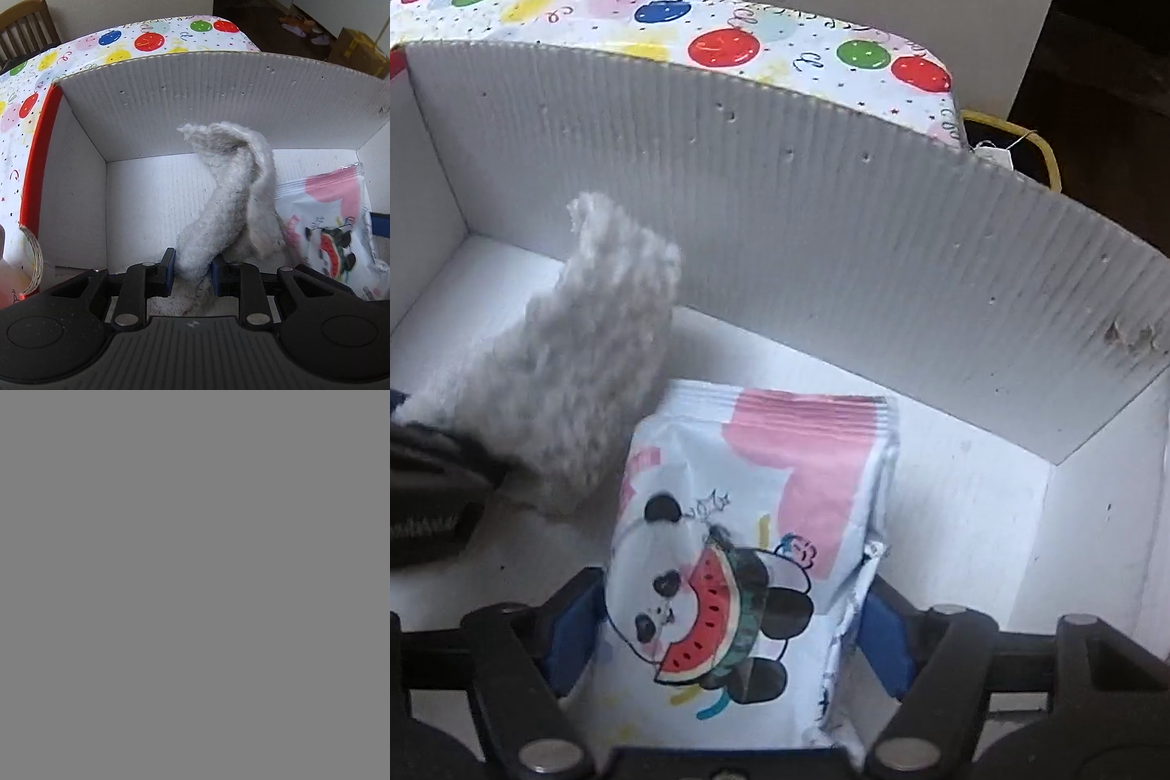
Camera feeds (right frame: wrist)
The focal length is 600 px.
A straight line from the panda-print tissue pack at <744, 521> to the cloth at <581, 358> would be 0.064 meters long.
The distance between the camera and the panda-print tissue pack at <744, 521> comes out to 0.133 meters.
The range from the camera to point <454, 477> is 0.116 meters.
Along the camera's viewing axis, the cloth at <581, 358> is 0.157 meters out.
The distance from the camera to point <997, 579> is 0.198 meters.
The distance between the camera and point <615, 726> comes out to 0.121 meters.
The camera depth at point <409, 212> is 0.207 meters.
